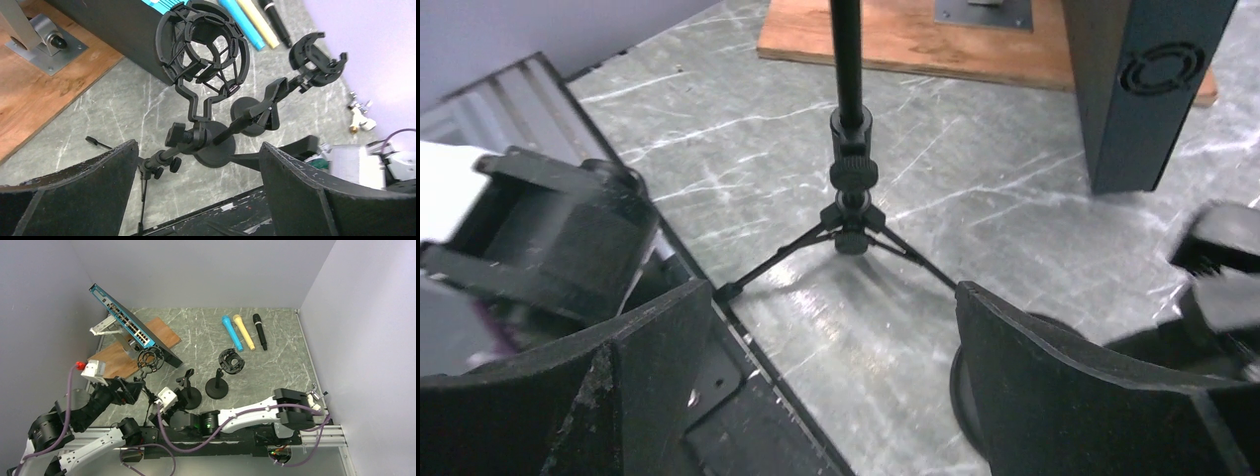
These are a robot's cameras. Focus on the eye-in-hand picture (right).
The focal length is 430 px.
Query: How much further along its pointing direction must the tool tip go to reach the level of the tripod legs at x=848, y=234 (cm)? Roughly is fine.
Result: Around 10 centimetres
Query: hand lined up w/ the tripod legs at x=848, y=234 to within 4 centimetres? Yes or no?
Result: No
